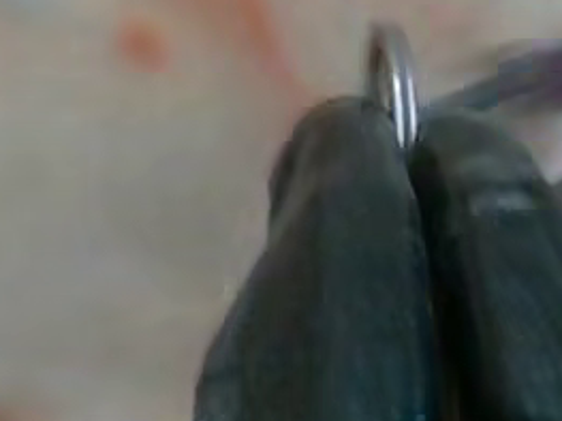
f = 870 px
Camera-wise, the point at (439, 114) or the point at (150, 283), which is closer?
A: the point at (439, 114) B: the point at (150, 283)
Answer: A
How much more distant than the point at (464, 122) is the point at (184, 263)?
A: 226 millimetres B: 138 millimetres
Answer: B
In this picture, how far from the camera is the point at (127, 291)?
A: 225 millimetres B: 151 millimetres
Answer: A
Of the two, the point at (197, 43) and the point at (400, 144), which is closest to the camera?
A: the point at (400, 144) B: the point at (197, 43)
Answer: A
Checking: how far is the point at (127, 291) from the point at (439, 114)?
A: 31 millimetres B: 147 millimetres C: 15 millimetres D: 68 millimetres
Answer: B
